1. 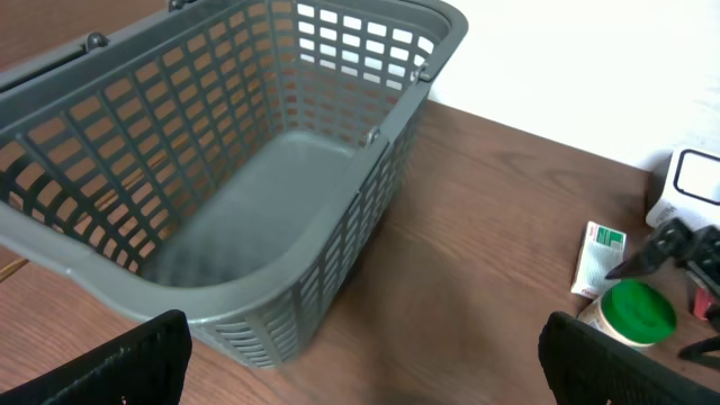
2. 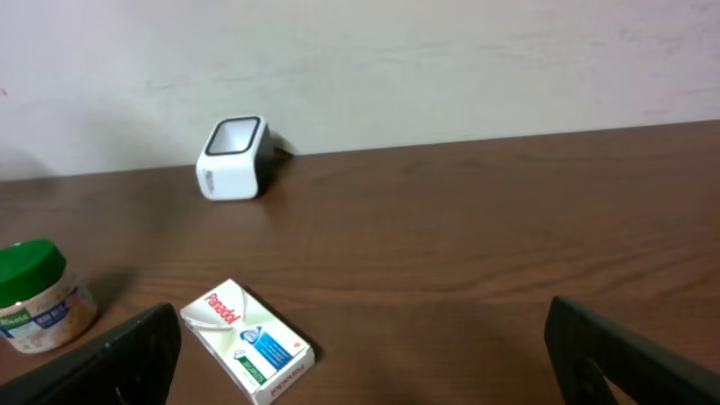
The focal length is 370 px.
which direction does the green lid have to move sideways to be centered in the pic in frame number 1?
Left
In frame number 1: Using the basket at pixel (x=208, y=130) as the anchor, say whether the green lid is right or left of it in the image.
Right
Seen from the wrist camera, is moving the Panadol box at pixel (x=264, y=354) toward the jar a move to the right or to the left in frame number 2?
Left
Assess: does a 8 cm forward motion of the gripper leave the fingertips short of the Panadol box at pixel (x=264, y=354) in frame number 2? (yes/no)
Yes
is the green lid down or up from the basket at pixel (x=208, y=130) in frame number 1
Down
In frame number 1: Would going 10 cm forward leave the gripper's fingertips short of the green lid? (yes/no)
Yes
